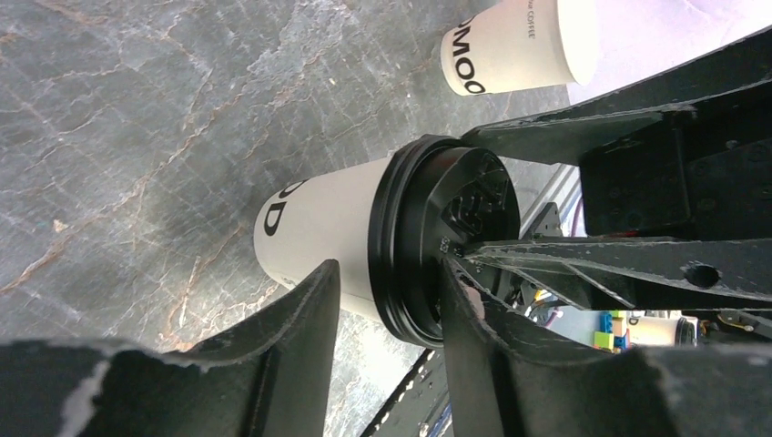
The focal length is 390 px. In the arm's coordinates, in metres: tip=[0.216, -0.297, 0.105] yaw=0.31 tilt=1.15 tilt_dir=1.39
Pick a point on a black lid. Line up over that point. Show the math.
Black lid: pixel (446, 202)
Where the gripper would land: (286, 262)
Gap right in the image ≈ 0.009 m
Gap up in the image ≈ 0.024 m
Image right, in the arm's axes = (cos(yaw), sin(yaw)) = (cos(0.31), sin(0.31)) = (0.952, 0.305)
Image up, in the arm's axes = (-sin(yaw), cos(yaw)) = (-0.305, 0.952)
Move = gap right × image right + gap up × image up = 0.009 × (0.952, 0.305) + 0.024 × (-0.305, 0.952) = (0.001, 0.026) m
Goal = tip + move = (0.216, -0.297) + (0.001, 0.026) = (0.217, -0.271) m
Distance to move = √(0.001² + 0.026²) = 0.026 m
Lined up already (within 0.02 m)? 0.026 ≥ 0.02, so no
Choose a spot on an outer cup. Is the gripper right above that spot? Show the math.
Outer cup: pixel (521, 47)
Where the gripper would land: (286, 262)
Gap right in the image ≈ 0.173 m
Gap up in the image ≈ 0.158 m
Image right, in the arm's axes = (cos(yaw), sin(yaw)) = (cos(0.31), sin(0.31)) = (0.952, 0.305)
Image up, in the arm's axes = (-sin(yaw), cos(yaw)) = (-0.305, 0.952)
Move = gap right × image right + gap up × image up = 0.173 × (0.952, 0.305) + 0.158 × (-0.305, 0.952) = (0.117, 0.203) m
Goal = tip + move = (0.216, -0.297) + (0.117, 0.203) = (0.333, -0.094) m
Distance to move = √(0.117² + 0.203²) = 0.234 m
Lined up (within 0.02 m)? 0.234 ≥ 0.02, so no
